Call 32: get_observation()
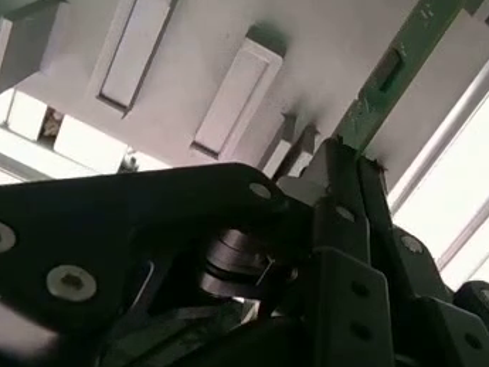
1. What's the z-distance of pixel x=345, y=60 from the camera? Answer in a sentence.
From where the picture was taken, pixel x=345, y=60 is about 23.0 centimeters away.
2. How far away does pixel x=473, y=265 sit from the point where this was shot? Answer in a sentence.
The image puts pixel x=473, y=265 at a depth of 27.7 centimeters.
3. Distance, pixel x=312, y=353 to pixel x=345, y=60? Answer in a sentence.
Going straight from pixel x=312, y=353 to pixel x=345, y=60 covers 17.3 centimeters.
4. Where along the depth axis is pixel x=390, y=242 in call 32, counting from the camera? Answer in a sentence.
Pixel x=390, y=242 in call 32 appears at a camera distance of 12.6 centimeters.
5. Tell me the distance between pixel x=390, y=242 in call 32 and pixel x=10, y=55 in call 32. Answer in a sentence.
The Euclidean distance from pixel x=390, y=242 in call 32 to pixel x=10, y=55 in call 32 measures 15.9 centimeters.
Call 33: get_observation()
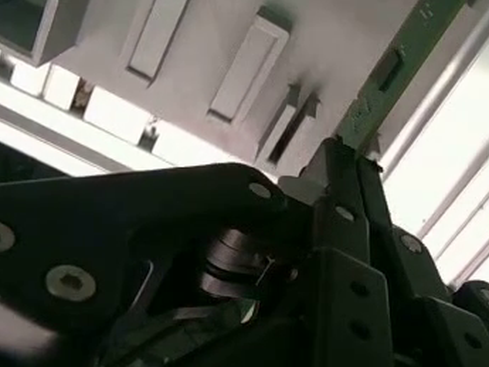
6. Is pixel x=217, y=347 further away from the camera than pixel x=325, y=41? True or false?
false
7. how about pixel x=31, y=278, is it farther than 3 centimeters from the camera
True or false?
true
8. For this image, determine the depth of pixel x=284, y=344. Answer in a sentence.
The camera sees pixel x=284, y=344 at a depth of 8.4 centimeters.
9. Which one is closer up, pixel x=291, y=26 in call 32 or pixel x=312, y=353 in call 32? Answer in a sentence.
Pixel x=291, y=26 in call 32 and pixel x=312, y=353 in call 32 differ in depth, and the closer of them is pixel x=312, y=353 in call 32.
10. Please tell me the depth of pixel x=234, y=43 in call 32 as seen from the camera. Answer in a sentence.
Pixel x=234, y=43 in call 32 sits 23.3 centimeters from the camera.
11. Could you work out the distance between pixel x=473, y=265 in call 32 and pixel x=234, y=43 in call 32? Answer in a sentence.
Taking depth into account, pixel x=473, y=265 in call 32 and pixel x=234, y=43 in call 32 are 16.3 centimeters apart.
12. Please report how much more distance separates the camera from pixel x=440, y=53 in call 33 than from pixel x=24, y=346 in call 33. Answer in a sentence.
The additional distance from the camera to pixel x=440, y=53 in call 33, beyond pixel x=24, y=346 in call 33, is 18.8 centimeters.
